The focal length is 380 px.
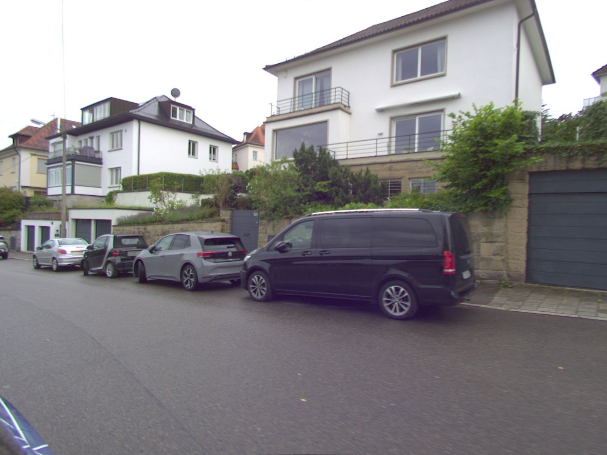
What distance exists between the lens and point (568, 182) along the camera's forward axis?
8763 mm

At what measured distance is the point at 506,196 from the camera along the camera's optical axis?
9337 mm

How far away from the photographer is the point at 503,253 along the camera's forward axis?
938 centimetres

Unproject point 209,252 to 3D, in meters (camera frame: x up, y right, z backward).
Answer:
(-0.64, -2.44, -9.93)

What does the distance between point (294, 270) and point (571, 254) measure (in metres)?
6.60

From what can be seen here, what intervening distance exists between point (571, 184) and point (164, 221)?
17034mm

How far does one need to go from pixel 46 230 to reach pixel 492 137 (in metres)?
31.4

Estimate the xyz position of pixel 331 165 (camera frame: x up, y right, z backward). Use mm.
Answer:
(2424, 1160, -15331)

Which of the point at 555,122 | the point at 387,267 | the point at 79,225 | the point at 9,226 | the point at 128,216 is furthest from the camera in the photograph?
the point at 9,226

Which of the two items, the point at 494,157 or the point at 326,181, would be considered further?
the point at 326,181

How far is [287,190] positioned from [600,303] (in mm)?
9350

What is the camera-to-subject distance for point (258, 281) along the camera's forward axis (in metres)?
8.25

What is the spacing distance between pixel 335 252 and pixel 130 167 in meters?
30.0

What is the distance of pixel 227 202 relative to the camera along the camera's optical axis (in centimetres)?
1924

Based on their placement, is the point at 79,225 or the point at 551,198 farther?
the point at 79,225

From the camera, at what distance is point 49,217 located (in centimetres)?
2894

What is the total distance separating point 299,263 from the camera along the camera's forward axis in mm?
7652

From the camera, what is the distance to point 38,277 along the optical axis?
1401cm

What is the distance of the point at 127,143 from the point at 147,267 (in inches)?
989

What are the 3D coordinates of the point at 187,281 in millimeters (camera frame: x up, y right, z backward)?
(-1387, -3078, -10116)

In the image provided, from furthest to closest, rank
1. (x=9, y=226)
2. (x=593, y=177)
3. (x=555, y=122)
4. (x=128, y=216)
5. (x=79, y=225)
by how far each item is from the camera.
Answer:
(x=9, y=226) > (x=79, y=225) > (x=128, y=216) > (x=555, y=122) > (x=593, y=177)

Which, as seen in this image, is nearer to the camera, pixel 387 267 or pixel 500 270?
pixel 387 267

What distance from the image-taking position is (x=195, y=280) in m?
9.82
